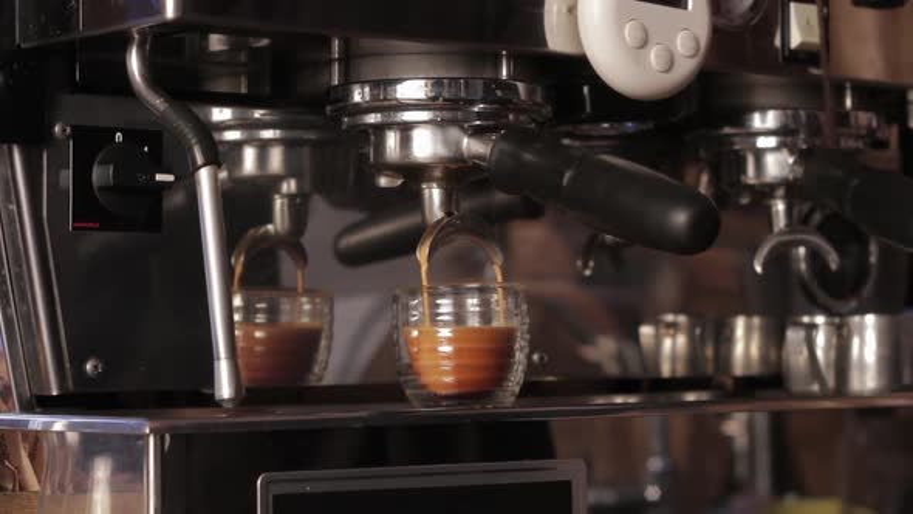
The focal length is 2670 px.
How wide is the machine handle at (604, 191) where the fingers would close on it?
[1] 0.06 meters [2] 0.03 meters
2

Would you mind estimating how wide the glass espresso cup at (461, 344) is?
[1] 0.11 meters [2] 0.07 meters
2

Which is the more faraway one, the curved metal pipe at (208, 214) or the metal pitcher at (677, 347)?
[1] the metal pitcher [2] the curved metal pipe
1

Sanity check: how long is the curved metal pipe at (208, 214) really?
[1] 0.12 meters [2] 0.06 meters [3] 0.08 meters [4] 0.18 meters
4

